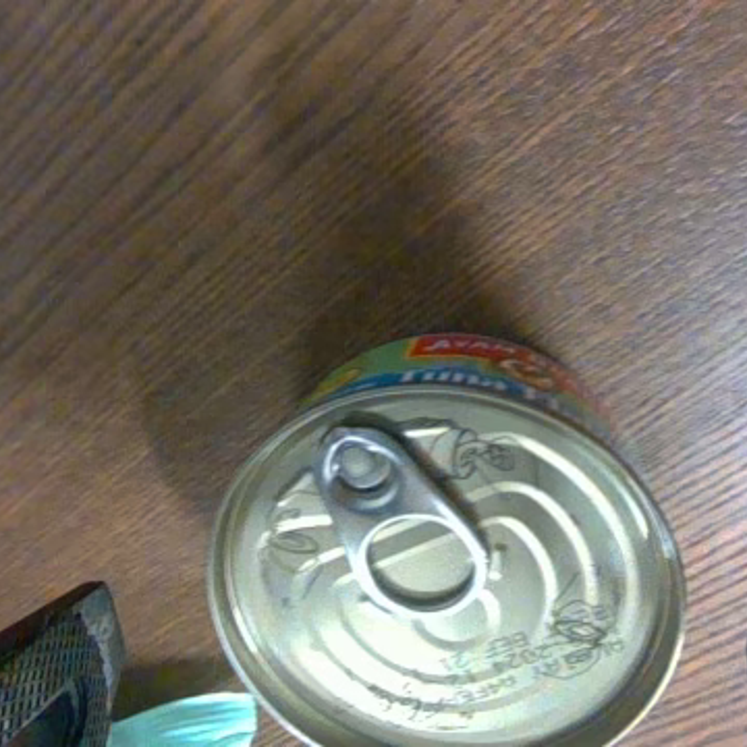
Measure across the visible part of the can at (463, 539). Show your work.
Actual span ≈ 7.0 cm
Edge pixels: (212, 539), (673, 539)
Span in the image = 673 - 212 = 461 px
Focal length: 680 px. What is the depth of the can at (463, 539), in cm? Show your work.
Depth = focal length · actual span / span in the image = 680 · 7.0 / 461 = 10.3 cm
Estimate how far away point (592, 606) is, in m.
0.104
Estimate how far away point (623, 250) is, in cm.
11.7
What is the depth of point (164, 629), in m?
0.156
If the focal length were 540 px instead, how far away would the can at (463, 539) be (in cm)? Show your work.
Depth = focal length · actual span / span in the image = 540 · 7.0 / 461 = 8.2 cm
